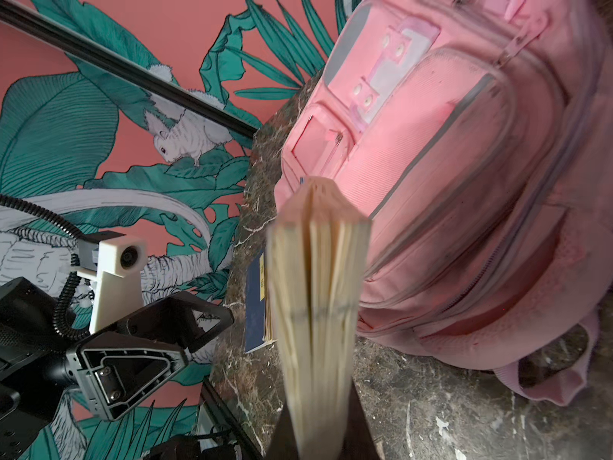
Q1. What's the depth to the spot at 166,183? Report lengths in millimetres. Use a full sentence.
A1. Looking through the camera, the spot at 166,183 is about 746 mm away.

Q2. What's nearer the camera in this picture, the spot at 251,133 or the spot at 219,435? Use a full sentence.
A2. Looking at the spot at 251,133 and the spot at 219,435, what sits nearer the lens is the spot at 219,435.

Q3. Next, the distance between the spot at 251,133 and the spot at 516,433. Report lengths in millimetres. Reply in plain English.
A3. Straight-line distance, the spot at 251,133 to the spot at 516,433: 902 mm.

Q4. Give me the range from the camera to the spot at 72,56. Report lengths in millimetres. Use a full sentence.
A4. The spot at 72,56 lies at roughly 665 mm from the camera.

